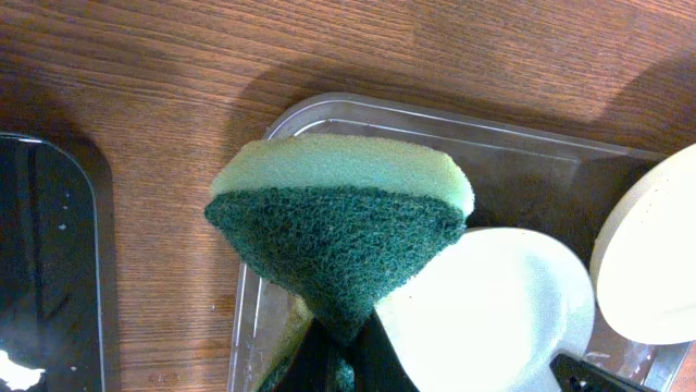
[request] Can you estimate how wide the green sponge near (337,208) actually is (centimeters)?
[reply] 4.5 cm
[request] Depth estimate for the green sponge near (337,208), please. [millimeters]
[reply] 72 mm
